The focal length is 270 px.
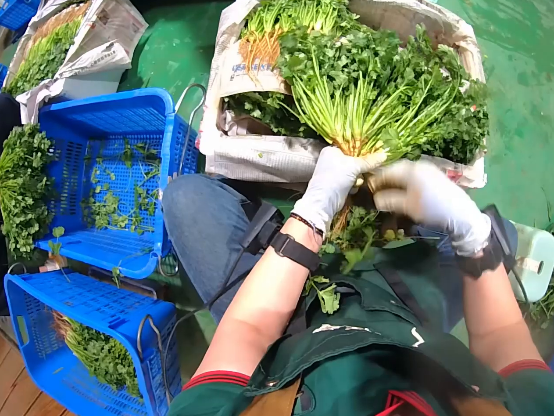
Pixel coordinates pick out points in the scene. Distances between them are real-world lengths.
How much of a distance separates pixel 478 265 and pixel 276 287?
0.781 ft

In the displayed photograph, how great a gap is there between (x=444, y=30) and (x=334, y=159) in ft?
1.69

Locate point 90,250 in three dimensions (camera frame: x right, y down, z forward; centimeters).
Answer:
(-55.2, 11.4, 64.4)

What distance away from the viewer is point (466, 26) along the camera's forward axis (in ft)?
1.42

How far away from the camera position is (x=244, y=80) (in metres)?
0.43

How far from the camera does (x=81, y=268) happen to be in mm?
818

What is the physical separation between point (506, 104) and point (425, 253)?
0.81 meters

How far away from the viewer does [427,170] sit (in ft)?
0.90

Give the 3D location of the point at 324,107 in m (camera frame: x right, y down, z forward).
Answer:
(0.061, -0.138, 0.349)

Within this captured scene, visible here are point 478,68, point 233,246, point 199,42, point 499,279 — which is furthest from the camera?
point 199,42

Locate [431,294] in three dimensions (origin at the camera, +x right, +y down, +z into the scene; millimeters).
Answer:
(263, 151, 396)

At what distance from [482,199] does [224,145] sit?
2.807 feet

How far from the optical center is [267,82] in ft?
1.39

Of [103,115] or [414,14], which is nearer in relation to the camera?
[414,14]

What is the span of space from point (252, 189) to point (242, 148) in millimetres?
199

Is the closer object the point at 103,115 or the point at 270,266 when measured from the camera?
the point at 270,266

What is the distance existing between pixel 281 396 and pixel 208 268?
246 mm

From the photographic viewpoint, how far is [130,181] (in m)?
0.85

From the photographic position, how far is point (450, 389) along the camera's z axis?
14.6 centimetres

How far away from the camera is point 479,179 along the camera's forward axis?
44.7 centimetres

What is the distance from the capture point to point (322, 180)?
1.119ft

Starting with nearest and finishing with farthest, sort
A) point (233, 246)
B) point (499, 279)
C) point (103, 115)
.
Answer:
point (499, 279) → point (233, 246) → point (103, 115)
